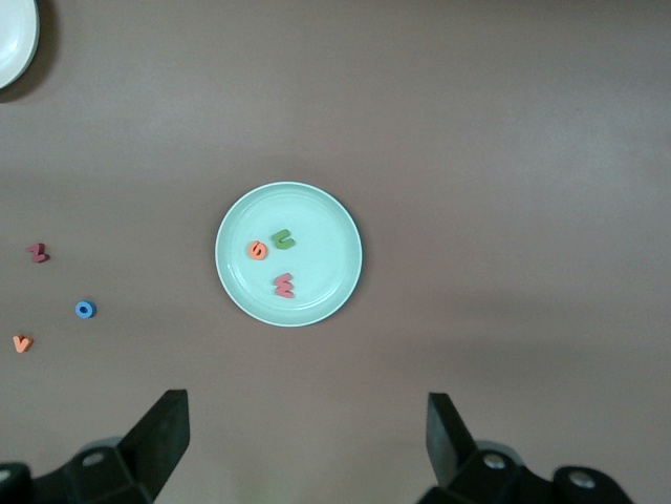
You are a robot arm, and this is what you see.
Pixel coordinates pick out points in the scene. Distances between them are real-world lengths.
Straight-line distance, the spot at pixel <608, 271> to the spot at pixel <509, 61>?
The distance is about 322 millimetres.
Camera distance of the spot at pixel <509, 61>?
Somewhere near 526 millimetres.
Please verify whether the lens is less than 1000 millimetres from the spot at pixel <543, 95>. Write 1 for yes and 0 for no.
1
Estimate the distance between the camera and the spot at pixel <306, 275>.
I'd estimate 575 millimetres.
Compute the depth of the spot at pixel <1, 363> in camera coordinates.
About 612 millimetres.
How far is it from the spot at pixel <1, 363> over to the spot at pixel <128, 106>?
It comes to 437 millimetres.
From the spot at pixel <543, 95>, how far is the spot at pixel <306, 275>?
Around 400 millimetres, point to point.
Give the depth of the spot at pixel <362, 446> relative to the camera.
It's 621 millimetres away.
